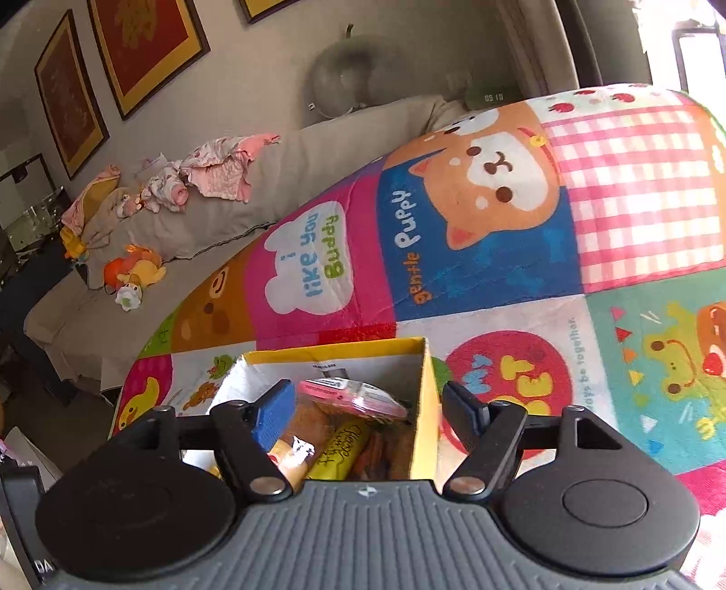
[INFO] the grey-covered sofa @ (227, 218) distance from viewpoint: 1155 millimetres.
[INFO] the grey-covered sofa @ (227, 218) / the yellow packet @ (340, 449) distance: 1150 millimetres.
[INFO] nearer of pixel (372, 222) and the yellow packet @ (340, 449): The yellow packet @ (340, 449).
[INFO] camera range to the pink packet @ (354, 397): 214 millimetres.
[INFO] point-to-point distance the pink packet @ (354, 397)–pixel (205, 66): 1485 millimetres.
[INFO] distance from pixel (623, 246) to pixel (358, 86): 955 millimetres.
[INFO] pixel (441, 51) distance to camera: 836 millimetres.
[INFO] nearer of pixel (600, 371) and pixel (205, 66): Pixel (600, 371).
